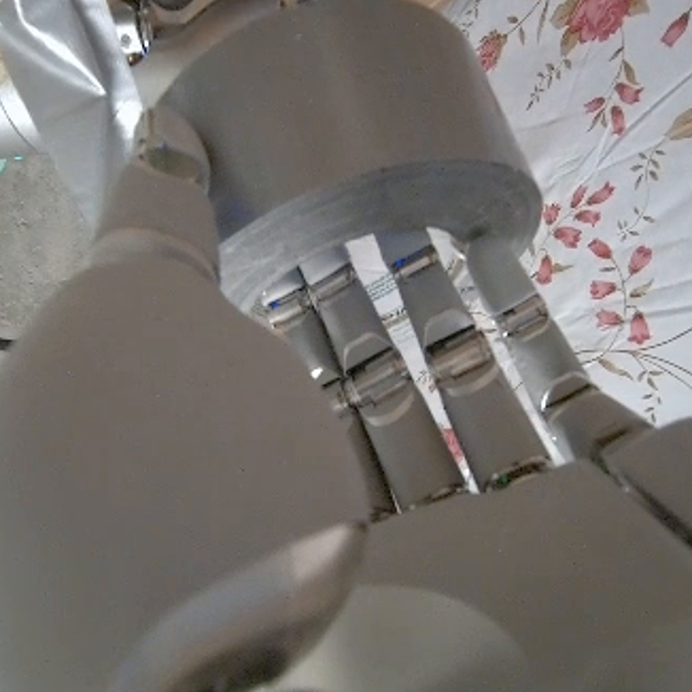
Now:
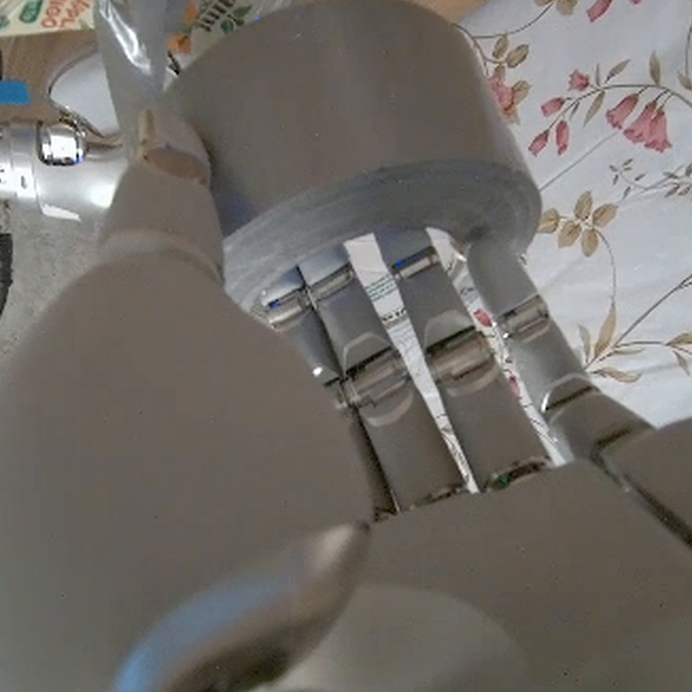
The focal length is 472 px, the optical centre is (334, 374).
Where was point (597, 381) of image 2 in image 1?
out of view
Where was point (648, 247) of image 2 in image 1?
out of view
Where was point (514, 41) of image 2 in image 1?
out of view
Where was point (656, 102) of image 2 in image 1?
out of view
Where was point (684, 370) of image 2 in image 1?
out of view
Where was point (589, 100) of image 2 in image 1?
out of view
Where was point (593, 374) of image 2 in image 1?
out of view
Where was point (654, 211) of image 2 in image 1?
out of view
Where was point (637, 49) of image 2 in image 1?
out of view
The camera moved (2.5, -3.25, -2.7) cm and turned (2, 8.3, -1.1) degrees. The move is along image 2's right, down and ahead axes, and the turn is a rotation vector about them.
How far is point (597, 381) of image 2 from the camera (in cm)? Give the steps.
In image 1: out of view, so can't triangulate
Depth by eye ≈ 42.0 cm
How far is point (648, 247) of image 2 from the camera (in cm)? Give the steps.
In image 1: out of view, so can't triangulate
Depth by eye ≈ 38.7 cm
